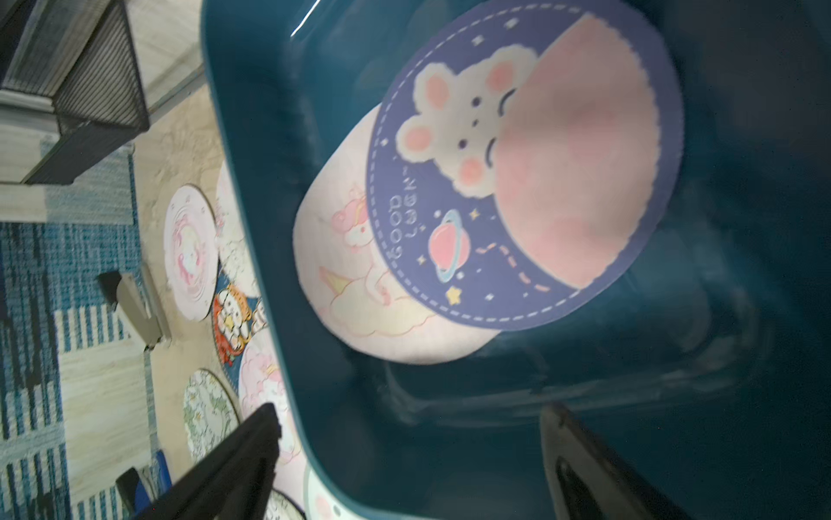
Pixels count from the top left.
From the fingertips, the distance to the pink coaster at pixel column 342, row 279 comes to 5.7 in.
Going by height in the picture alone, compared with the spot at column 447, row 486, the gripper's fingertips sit higher.
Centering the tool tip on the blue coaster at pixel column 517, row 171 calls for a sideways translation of 2.3 in right.
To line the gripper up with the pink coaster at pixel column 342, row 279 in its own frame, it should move 2.1 in left and 1.0 in down.
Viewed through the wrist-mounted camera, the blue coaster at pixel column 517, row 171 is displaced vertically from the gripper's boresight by 2.2 in up.
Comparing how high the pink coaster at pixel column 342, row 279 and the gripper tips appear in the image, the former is higher.
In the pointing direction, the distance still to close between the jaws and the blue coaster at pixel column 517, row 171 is 3.9 in.
